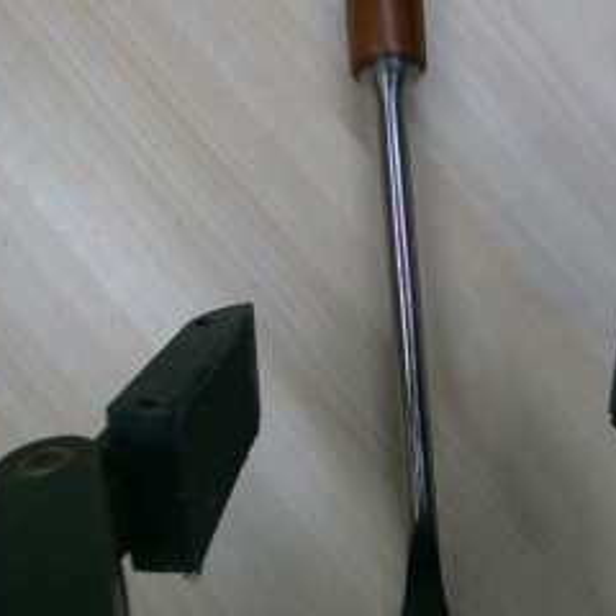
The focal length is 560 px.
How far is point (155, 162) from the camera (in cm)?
13.6
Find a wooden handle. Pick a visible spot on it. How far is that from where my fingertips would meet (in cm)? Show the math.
Where the fingertips would meet: pixel (430, 340), depth ≈ 11.2 cm
Wooden handle: pixel (401, 39), depth ≈ 11.9 cm
Ahead = object depth − fingertip depth = 11.9 − 11.2 = 0.7 cm
Right of the fingertips ≈ -0.6 cm
Down from the fingertips ≈ -6.4 cm
Straight-line distance = √(ahead² + right² + down²) = √(0.7² + (-0.6)² + (-6.4)²) = 6.5 cm
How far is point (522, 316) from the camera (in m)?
0.136
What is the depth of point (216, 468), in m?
0.077
